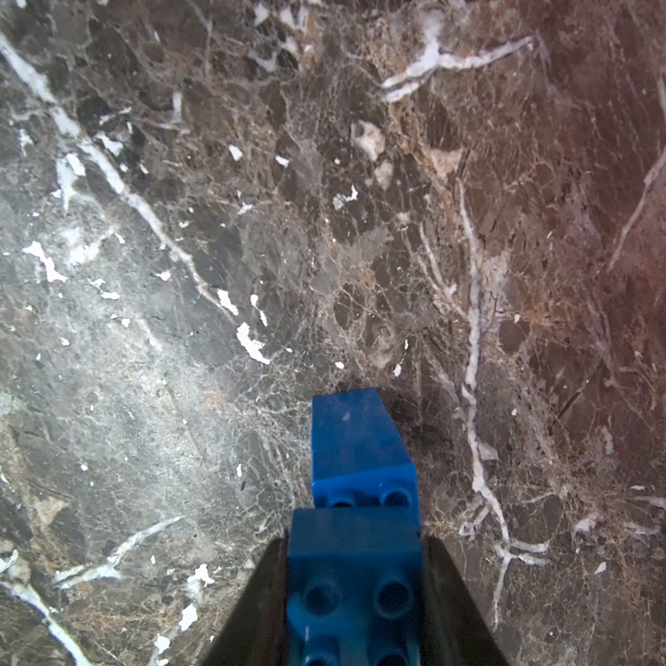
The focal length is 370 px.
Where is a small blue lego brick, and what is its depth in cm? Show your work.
Position in the image: (363, 465)
Edge pixels: (312, 457), (409, 456)
Size in the image = √((409 - 312)² + (457 - 456)²) = 97 px
Actual size ≈ 3.3 cm
Depth = focal length × actual size / size in the image = 370 × 3.3 / 97 = 12.6 cm
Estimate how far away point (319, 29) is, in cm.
15.8
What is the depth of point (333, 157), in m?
0.167
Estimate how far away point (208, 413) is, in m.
0.181
